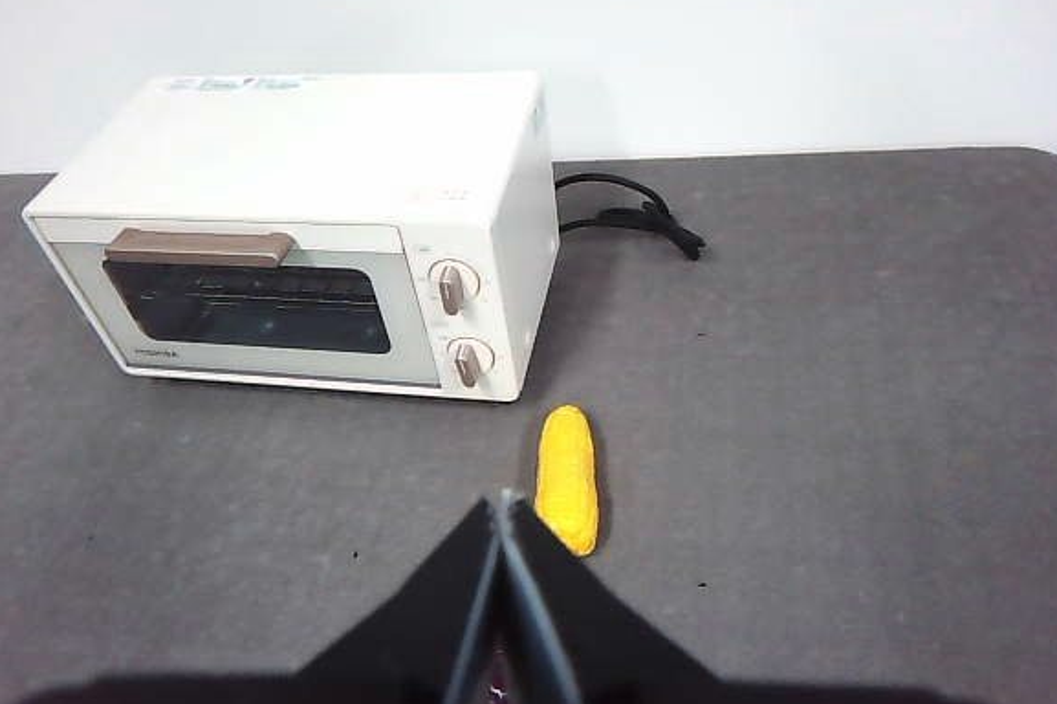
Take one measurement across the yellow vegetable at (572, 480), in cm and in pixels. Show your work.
Physical span ≈ 4.1 cm
Edge pixels: (537, 480), (594, 480)
Span in pixels = 594 − 537 = 57 px
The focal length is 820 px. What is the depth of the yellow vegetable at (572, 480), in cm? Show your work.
Depth = focal length × physical span / span in pixels = 820 × 4.1 / 57 = 59.0 cm
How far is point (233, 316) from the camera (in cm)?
65.7
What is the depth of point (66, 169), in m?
0.639
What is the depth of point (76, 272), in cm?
64.5
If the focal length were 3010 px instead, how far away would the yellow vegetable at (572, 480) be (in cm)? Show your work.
Depth = focal length × physical span / span in pixels = 3010 × 4.1 / 57 = 216.5 cm
